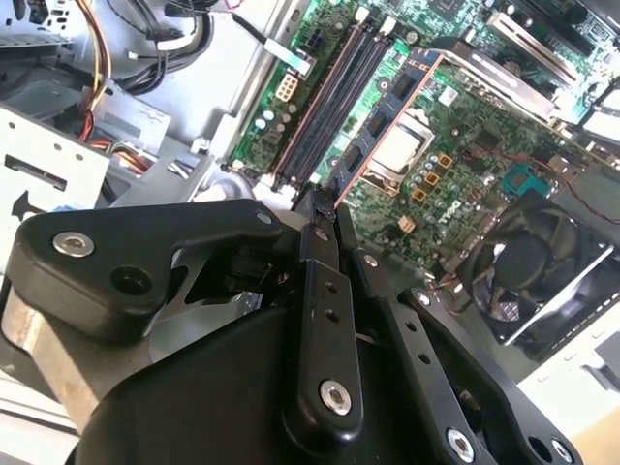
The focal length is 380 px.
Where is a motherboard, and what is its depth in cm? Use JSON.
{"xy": [475, 136], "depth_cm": 33.1}
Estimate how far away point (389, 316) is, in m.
0.09
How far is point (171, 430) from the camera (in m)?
0.05
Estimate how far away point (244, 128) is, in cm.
33.0
